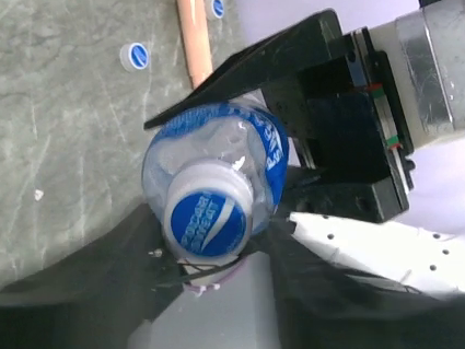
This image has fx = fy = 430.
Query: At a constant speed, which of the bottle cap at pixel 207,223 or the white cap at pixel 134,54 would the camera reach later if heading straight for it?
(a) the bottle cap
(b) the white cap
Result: (b) the white cap
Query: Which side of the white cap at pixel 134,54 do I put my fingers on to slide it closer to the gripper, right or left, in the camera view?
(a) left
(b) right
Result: (a) left
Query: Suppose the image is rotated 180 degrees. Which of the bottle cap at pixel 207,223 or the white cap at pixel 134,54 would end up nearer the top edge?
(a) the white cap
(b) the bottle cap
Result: (b) the bottle cap
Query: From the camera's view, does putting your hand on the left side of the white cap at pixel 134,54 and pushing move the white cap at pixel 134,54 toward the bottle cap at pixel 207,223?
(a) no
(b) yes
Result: (b) yes
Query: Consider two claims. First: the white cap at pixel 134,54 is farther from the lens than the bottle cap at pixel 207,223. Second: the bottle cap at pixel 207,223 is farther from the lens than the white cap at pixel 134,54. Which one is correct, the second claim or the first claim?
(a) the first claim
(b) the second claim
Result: (a) the first claim
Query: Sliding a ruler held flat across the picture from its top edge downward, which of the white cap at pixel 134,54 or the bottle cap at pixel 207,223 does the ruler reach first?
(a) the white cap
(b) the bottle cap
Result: (a) the white cap
